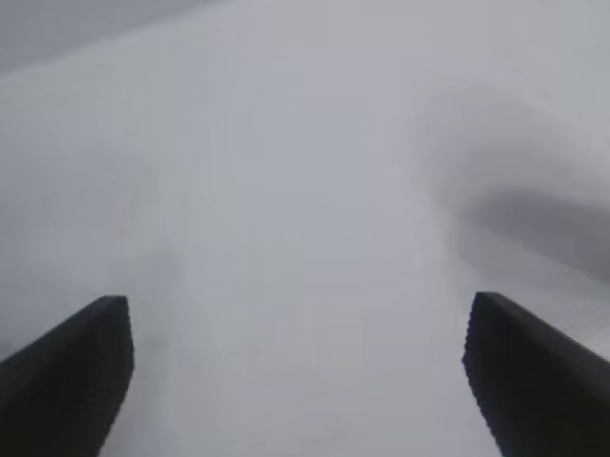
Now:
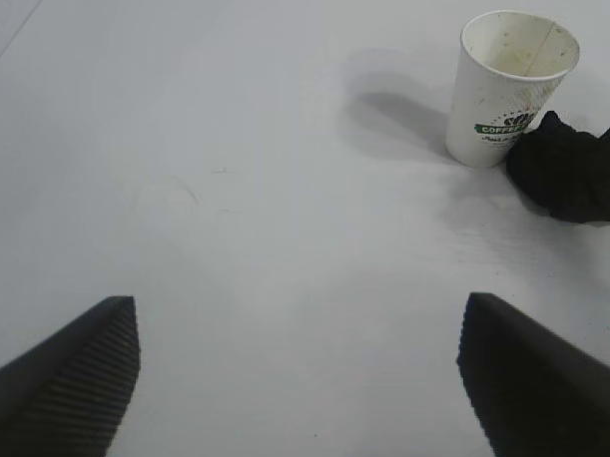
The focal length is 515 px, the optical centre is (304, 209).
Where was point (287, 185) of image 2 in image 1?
[444, 428]
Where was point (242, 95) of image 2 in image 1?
[333, 274]
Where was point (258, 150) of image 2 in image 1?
[385, 371]
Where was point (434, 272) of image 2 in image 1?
out of view
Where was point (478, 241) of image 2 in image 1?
out of view
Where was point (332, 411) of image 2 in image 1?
out of view
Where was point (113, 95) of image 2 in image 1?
[168, 317]
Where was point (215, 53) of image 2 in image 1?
[274, 206]
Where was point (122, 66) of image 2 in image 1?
[164, 262]
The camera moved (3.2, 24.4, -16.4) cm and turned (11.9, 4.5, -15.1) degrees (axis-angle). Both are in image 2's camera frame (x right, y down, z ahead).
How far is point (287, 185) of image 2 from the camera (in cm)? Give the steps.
Match in image 1: (444, 428)
Lens distortion: small
Without the rotation = (444, 428) rotated by (-11.9, -4.5, 15.1) degrees = (333, 592)
Disparity in y = 592 - 185 = 407 px
Pixels from centre = 592 - 209 = 383 px
Depth = (focal length · move down - pixels from centre · move ahead) / disparity = (515 · 24.4 - 383 · (-16.4)) / 407 = (12566 - (-6281.2)) / 407 = 18847.2 / 407 = 46.3 cm
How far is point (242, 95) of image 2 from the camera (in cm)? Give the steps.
Match in image 1: (333, 274)
Lens distortion: small
Without the rotation = (333, 274) rotated by (-11.9, -4.5, 15.1) degrees = (260, 386)
Disparity in y = 386 - 95 = 291 px
Pixels from centre = 386 - 209 = 177 px
Depth = (focal length · move down - pixels from centre · move ahead) / disparity = (515 · 24.4 - 177 · (-16.4)) / 291 = (12566 - (-2902.8)) / 291 = 15468.8 / 291 = 53.2 cm
